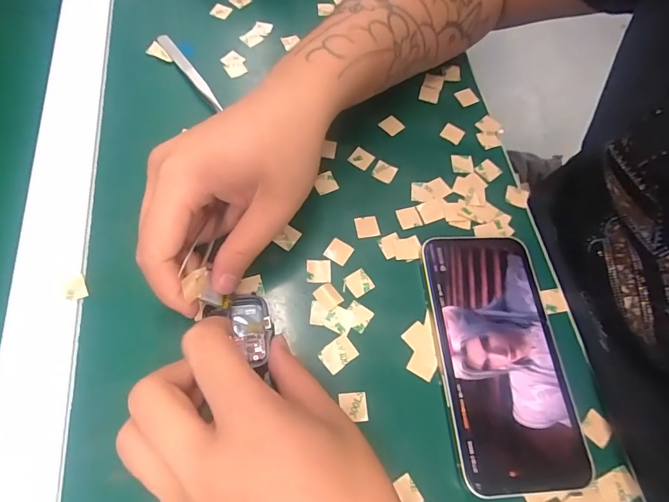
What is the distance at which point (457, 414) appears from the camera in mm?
233

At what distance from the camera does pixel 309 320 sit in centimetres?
25.3

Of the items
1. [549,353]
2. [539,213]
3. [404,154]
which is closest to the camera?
[549,353]

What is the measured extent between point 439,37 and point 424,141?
0.073 metres

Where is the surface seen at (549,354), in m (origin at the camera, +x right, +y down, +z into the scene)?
(0.125, 0.061, 0.252)

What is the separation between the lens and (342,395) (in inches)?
9.39

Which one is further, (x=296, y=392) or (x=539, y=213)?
(x=539, y=213)

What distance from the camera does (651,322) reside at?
0.240 metres

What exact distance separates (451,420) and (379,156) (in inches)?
7.12

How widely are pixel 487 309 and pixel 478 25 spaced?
0.702 feet

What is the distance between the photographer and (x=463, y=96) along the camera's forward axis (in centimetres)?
34.4

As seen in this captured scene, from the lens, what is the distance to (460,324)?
0.831 ft

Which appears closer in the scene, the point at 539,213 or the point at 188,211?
the point at 188,211

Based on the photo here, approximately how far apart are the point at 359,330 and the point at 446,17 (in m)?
0.222

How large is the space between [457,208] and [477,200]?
1.8 cm

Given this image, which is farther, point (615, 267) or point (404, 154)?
point (404, 154)

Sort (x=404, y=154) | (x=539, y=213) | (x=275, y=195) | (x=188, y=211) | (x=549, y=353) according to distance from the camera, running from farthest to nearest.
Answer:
1. (x=539, y=213)
2. (x=404, y=154)
3. (x=549, y=353)
4. (x=275, y=195)
5. (x=188, y=211)

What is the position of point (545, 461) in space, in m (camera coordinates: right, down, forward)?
(0.110, 0.110, 0.227)

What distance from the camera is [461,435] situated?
0.228 m

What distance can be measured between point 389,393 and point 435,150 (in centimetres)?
17.9

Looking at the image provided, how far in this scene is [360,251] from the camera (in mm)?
276

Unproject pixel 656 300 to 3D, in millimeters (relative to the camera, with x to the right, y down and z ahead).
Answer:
(180, 27, 243)

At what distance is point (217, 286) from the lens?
22.9 cm
